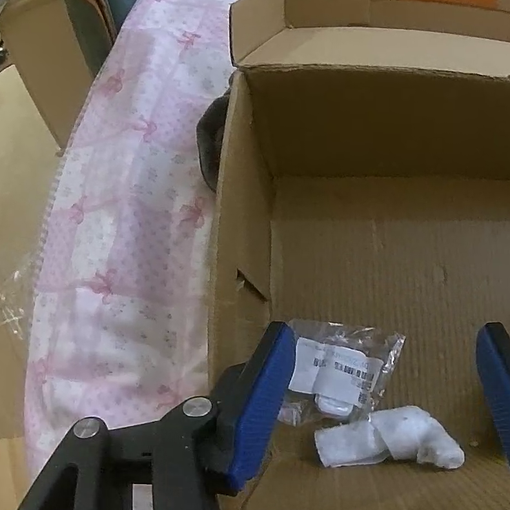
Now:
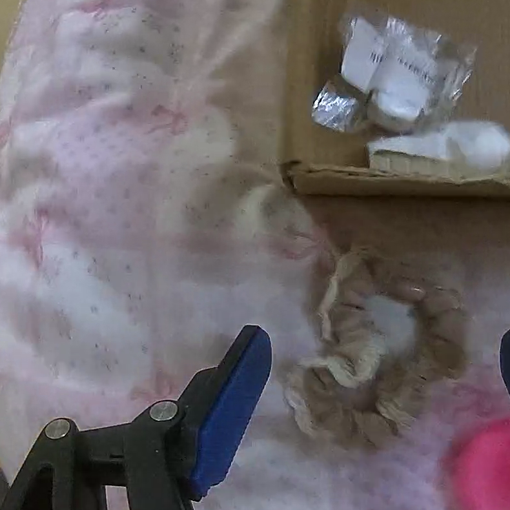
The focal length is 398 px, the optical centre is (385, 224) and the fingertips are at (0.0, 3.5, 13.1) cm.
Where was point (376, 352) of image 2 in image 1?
out of view
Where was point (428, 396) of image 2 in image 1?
out of view
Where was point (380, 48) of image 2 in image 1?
[321, 353]
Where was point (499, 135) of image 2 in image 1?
[417, 420]
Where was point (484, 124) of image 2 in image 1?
[404, 411]
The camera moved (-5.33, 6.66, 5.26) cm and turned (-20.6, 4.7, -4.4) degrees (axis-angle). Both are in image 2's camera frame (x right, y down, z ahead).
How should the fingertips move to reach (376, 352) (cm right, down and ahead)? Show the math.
In image 1: out of view, so can't triangulate
Depth by eye ≈ 13.6 cm
Right of the camera = (x − centre x) × depth / focal length = (376 − 385) × 13.6 / 398 = -0.3 cm
Down from the camera = (y − centre y) × depth / focal length = (352 − 224) × 13.6 / 398 = 4.4 cm
Offset = (right, down, depth) − fingertips = (-0.3, 4.4, 13.6) − (0.0, 3.5, 13.1) = (-0.3, 0.9, 0.5) cm
Between the fingers? maybe
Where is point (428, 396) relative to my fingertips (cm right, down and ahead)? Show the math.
In image 1: out of view, so can't triangulate
Depth by eye ≈ 14.2 cm
Right of the camera ≈ 1.6 cm
Down from the camera ≈ 6.6 cm
Offset = (right, down, depth) − fingertips = (1.6, 6.6, 14.2) − (0.0, 3.5, 13.1) = (1.6, 3.1, 1.1) cm
Between the fingers? no
